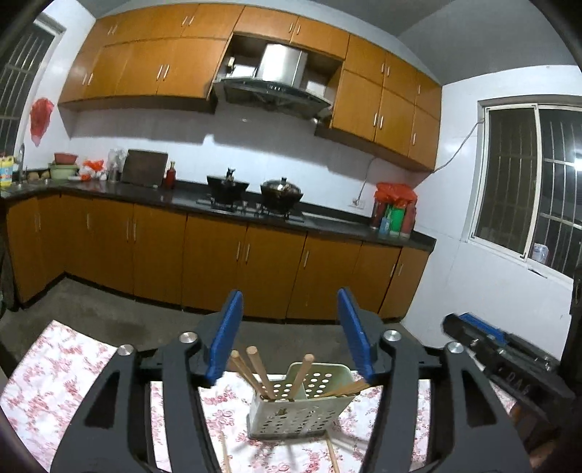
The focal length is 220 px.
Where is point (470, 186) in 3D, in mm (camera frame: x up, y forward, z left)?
(403, 1336, -1446)

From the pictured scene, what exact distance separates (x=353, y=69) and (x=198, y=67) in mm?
1190

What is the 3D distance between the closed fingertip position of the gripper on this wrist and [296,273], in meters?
1.38

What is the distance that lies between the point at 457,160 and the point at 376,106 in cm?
85.8

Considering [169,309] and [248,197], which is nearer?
[169,309]

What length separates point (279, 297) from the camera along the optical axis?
1.52m

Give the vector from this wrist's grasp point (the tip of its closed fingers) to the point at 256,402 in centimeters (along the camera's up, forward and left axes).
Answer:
(-17.1, 8.9, 4.2)

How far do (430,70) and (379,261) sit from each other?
197.8 cm

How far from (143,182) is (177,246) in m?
0.79

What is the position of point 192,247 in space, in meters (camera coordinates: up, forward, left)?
(-0.068, 1.303, 0.611)

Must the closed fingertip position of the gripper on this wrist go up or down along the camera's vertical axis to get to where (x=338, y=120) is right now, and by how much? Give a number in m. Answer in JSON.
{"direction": "up", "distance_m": 0.888}

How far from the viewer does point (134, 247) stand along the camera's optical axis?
1215 mm

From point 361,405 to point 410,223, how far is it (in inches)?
76.31

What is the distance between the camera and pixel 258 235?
1.37 meters

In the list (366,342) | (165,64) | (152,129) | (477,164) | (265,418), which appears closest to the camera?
(366,342)

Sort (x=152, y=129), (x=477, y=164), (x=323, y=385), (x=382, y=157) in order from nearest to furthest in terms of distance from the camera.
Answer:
(x=323, y=385) → (x=477, y=164) → (x=152, y=129) → (x=382, y=157)

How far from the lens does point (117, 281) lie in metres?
1.24

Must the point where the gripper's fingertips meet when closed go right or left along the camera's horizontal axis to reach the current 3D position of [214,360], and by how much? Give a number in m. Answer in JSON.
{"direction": "left", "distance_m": 0.029}

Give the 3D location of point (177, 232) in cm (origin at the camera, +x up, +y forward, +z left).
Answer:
(2.5, 126.0, 69.4)

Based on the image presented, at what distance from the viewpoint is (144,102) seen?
128.9 centimetres

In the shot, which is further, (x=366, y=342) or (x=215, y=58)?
(x=215, y=58)

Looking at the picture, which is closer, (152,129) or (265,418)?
(265,418)

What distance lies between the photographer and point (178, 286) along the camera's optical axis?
135.0cm

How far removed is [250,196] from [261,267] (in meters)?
0.69

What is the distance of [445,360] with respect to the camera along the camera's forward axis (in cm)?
6.5

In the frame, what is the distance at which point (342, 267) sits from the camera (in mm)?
1552

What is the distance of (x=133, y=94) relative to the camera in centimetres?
110.3
